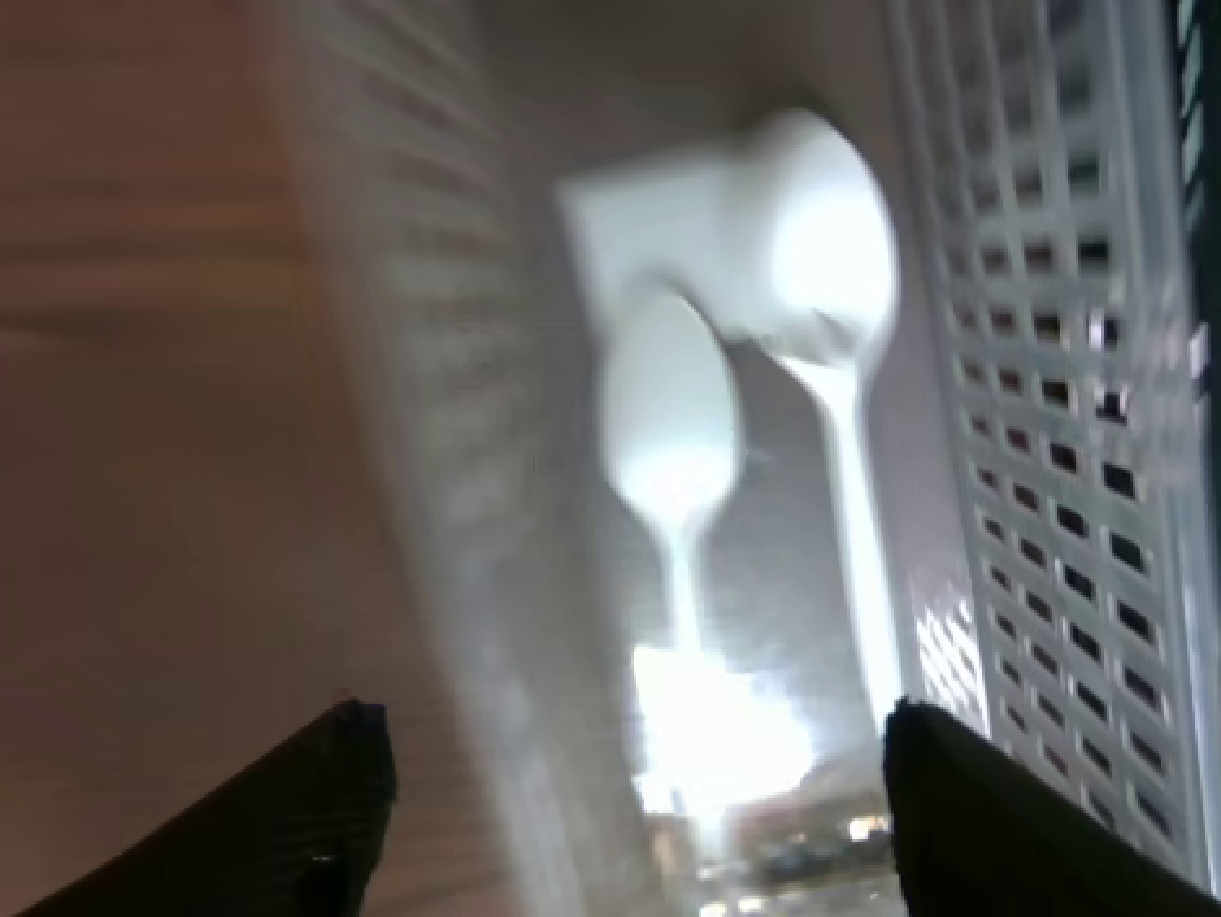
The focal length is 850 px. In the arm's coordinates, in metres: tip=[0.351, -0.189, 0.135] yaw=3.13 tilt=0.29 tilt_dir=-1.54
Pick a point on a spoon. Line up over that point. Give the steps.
Spoon: pixel (668, 419)
Where the gripper would land: (629, 490)
Gap right in the image ~ 0.010 m
Gap up in the image ~ 0.020 m
Image right, in the arm's axes = (cos(yaw), sin(yaw)) = (cos(3.13), sin(3.13)) = (-1.000, 0.012)
Image up, in the arm's axes = (-sin(yaw), cos(yaw)) = (-0.012, -1.000)
Move = gap right * image right + gap up * image up = 0.010 * (-1.000, 0.012) + 0.020 * (-0.012, -1.000) = (-0.010, -0.020) m
Goal = tip + move = (0.351, -0.189) + (-0.010, -0.020) = (0.341, -0.209) m
Distance to move = sqrt((-0.010)**2 + (-0.020)**2) = 0.022 m
Lined up before moving (within 0.02 m)? 0.022 >= 0.02, so no
